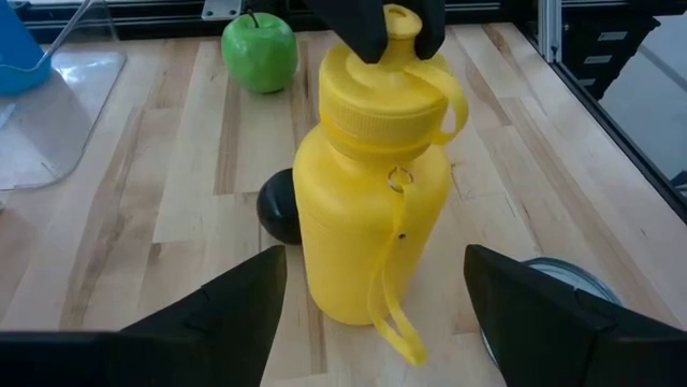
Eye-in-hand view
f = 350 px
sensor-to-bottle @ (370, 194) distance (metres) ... 0.135
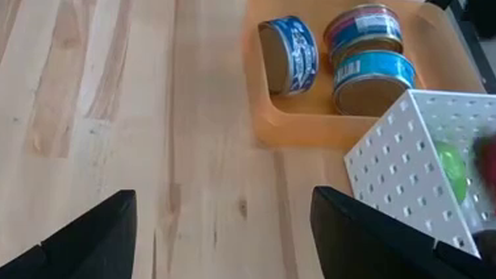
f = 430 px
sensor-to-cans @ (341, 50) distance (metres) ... 0.479
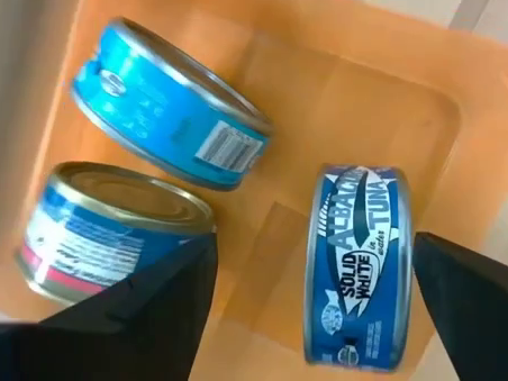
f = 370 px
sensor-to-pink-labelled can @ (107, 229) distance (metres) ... 0.144
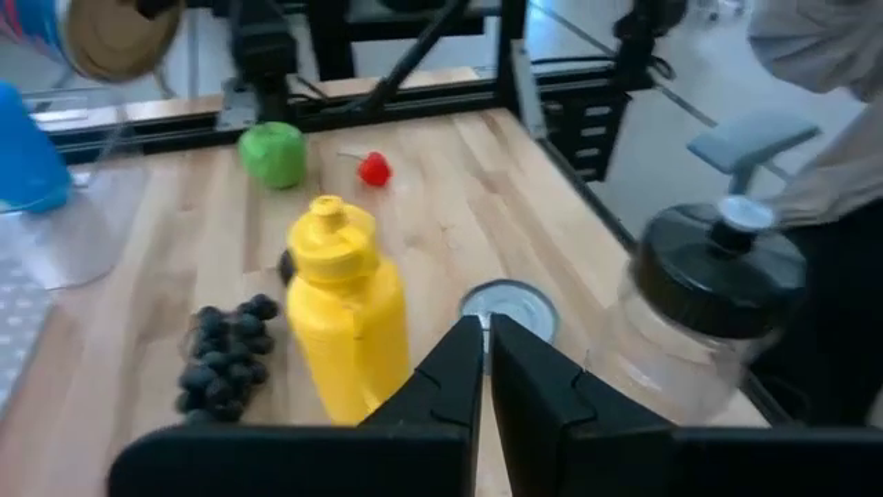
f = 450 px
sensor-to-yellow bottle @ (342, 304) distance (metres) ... 0.250
